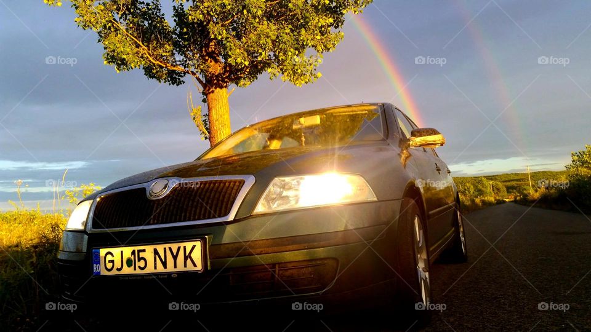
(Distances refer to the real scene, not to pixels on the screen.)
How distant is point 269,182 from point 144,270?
73 cm

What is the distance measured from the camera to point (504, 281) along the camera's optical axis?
3787 millimetres

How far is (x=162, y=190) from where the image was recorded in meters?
2.28

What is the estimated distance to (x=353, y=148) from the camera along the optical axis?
275 centimetres

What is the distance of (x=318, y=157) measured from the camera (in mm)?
2432

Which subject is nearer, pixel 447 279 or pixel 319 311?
pixel 319 311

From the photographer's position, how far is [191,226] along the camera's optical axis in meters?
2.07

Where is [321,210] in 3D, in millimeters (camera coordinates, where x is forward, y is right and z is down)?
(2039, 123, 210)

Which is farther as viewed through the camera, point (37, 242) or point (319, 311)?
point (37, 242)

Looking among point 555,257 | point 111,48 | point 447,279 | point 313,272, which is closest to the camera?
point 313,272

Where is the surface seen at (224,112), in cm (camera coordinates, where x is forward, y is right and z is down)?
(885, -145, -110)

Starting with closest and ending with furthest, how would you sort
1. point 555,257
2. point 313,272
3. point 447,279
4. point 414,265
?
point 313,272, point 414,265, point 447,279, point 555,257

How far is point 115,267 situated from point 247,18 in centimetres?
649

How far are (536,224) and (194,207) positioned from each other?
1070 cm

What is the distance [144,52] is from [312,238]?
7655mm

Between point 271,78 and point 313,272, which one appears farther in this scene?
point 271,78

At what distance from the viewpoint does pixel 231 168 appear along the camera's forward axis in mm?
2371

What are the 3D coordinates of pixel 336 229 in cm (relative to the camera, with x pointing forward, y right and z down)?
(201, 19, 29)

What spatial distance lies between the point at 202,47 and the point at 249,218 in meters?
7.60

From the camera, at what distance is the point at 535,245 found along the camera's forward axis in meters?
6.20

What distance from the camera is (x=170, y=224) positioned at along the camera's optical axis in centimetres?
211

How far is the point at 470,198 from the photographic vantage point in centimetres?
3697

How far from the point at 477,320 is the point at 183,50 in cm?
794
